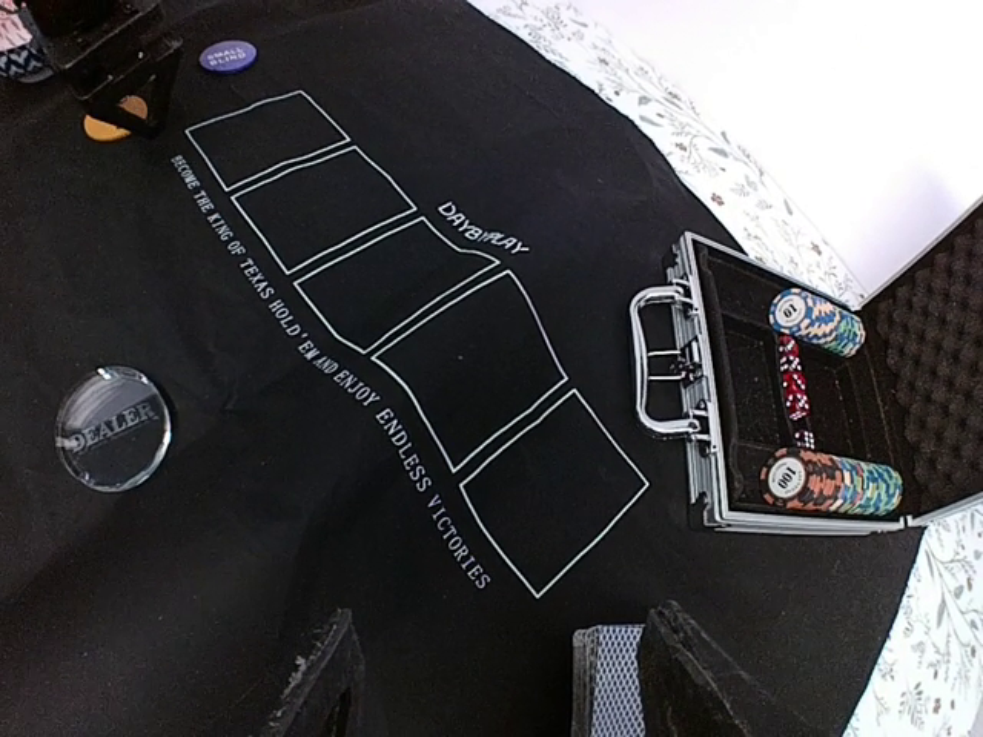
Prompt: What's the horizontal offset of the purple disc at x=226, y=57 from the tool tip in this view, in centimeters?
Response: left: 21.2

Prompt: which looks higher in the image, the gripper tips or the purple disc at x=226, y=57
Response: the purple disc at x=226, y=57

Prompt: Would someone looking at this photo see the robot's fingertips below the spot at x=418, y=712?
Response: no

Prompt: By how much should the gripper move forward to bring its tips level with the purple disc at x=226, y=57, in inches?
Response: 13.4

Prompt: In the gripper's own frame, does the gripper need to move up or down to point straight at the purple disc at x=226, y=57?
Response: up

